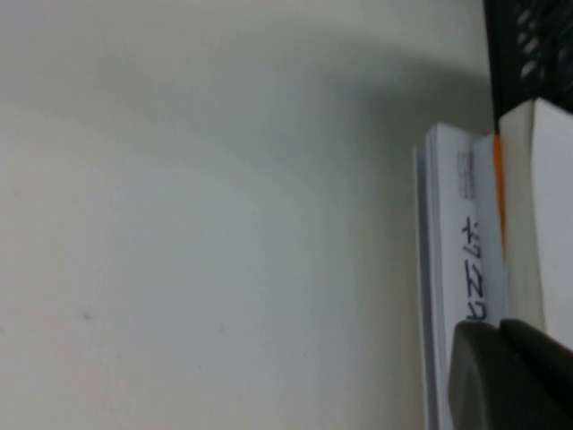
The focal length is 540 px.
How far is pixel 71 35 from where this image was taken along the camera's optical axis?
0.28m

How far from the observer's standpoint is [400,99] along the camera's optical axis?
35.2 centimetres

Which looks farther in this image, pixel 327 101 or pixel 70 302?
pixel 327 101

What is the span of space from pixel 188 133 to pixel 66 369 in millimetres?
129

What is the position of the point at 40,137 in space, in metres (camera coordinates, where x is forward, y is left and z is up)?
(0.255, 0.113, 0.040)

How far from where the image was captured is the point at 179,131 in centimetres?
28.4

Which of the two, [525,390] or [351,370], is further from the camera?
[351,370]

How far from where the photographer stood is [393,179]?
0.33 metres

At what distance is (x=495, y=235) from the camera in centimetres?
24.7

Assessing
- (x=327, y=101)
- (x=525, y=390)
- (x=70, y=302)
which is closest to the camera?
(x=525, y=390)

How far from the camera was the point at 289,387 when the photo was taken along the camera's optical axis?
0.26 metres

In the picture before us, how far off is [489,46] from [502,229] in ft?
0.67

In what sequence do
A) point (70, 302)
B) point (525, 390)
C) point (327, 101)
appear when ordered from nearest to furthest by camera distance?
point (525, 390) → point (70, 302) → point (327, 101)

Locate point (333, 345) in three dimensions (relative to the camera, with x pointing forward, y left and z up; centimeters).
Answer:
(27.9, -2.6, -6.3)

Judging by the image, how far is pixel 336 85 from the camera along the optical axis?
33.6cm

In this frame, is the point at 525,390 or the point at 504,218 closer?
the point at 525,390

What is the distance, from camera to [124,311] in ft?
0.81

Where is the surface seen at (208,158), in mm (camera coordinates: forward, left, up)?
(284, 39, 34)

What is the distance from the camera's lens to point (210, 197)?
0.28 m

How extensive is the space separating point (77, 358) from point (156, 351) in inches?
1.29

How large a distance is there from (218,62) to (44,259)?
14.4 cm

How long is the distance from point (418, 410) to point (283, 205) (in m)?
0.13

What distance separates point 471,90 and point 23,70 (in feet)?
0.93
